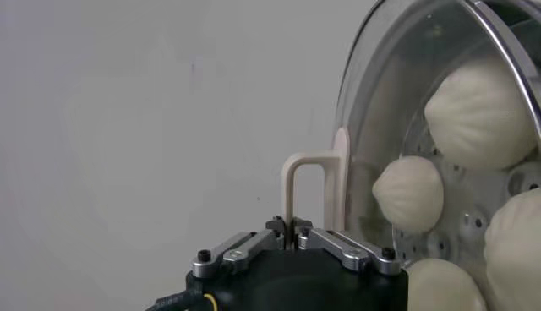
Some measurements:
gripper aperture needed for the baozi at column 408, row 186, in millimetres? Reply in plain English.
The baozi at column 408, row 186 has a width of 63 mm.
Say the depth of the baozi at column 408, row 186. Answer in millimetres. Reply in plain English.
The baozi at column 408, row 186 sits 258 mm from the camera.
